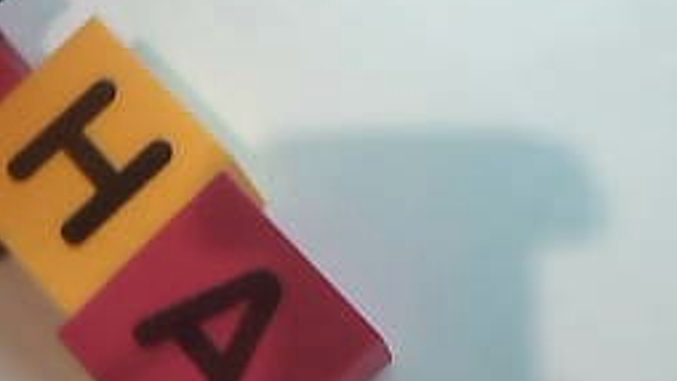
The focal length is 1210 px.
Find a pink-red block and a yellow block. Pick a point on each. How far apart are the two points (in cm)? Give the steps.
Pink-red block: pixel (230, 350), depth ≈ 25.6 cm
Yellow block: pixel (86, 158), depth ≈ 27.4 cm
Offset across the image ≈ 5.2 cm
Depth offset = 27.4 − 25.6 = 1.8 cm
Distance = √(offset across the image² + depth offset²) = √(5.2² + 1.8²) = 5.5 cm
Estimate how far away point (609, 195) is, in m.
0.305
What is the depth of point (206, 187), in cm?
26.8
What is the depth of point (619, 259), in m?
0.300
